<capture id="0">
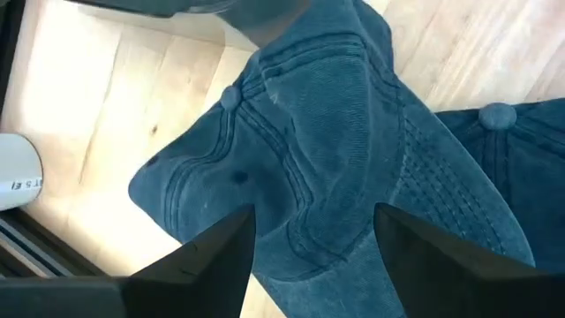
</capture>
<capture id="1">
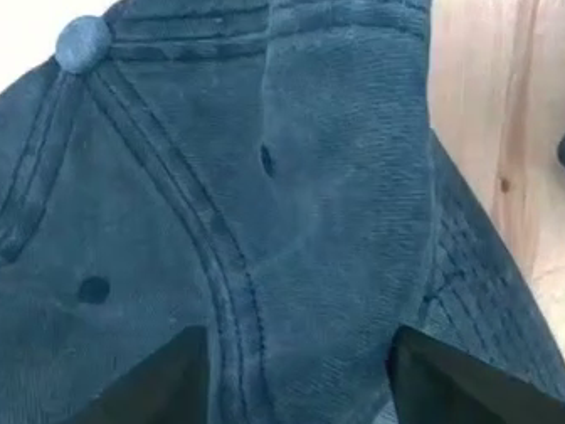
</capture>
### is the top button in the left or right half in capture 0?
right

